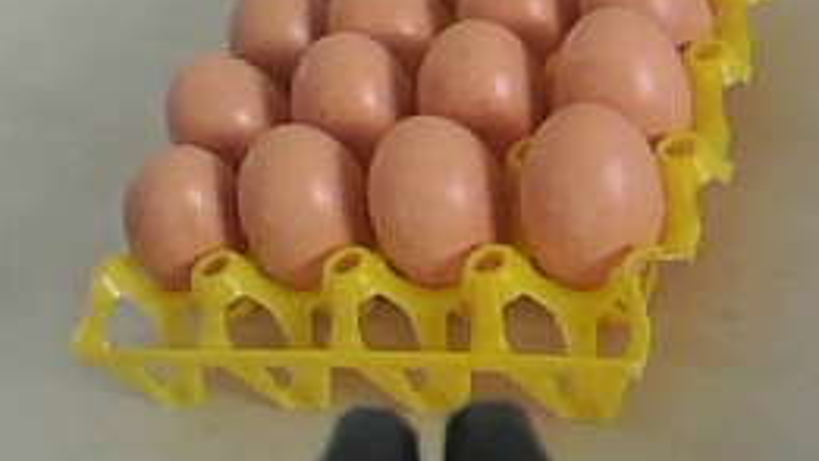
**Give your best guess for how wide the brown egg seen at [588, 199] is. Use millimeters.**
43 mm

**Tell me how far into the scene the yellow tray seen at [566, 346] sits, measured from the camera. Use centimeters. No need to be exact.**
46 cm

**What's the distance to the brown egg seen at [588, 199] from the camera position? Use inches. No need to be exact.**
18 in

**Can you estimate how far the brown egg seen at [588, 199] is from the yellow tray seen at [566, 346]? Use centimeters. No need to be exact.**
5 cm

